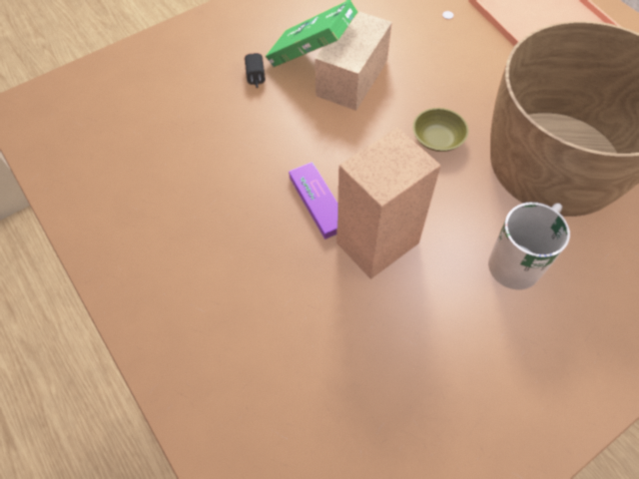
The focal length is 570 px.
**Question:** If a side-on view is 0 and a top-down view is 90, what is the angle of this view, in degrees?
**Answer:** 60

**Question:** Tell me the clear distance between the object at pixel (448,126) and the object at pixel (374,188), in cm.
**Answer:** 11.4

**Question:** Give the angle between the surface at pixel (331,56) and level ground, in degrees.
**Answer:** 0

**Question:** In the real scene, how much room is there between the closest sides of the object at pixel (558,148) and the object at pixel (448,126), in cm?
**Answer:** 3.1

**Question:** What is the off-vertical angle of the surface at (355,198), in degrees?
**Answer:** 0

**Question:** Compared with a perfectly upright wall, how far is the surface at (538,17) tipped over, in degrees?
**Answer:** 90

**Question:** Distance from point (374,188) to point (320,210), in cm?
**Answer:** 18.3

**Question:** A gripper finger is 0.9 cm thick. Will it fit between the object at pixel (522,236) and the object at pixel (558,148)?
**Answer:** yes

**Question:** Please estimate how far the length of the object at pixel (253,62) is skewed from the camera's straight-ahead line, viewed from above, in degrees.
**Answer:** 7

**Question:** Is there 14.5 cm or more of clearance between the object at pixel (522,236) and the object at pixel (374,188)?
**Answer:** no

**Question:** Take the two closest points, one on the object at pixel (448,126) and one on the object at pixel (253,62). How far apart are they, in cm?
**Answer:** 25.0

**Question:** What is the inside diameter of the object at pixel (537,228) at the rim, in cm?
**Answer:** 7.0

